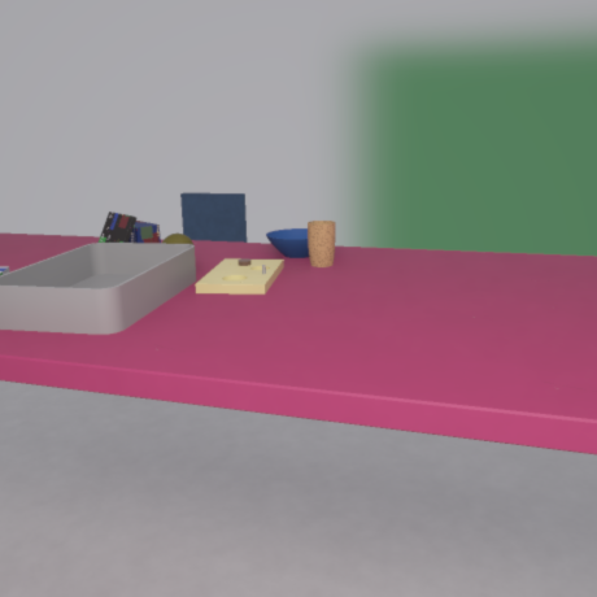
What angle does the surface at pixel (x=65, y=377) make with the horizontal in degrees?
About 90°
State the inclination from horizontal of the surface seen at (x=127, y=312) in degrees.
About 90°
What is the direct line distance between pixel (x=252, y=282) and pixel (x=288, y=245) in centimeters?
About 20 centimetres
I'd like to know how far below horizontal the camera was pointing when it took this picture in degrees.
About 16°
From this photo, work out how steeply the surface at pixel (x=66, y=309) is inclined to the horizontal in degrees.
About 90°
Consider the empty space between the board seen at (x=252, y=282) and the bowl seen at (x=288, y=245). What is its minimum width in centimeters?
About 5 centimetres
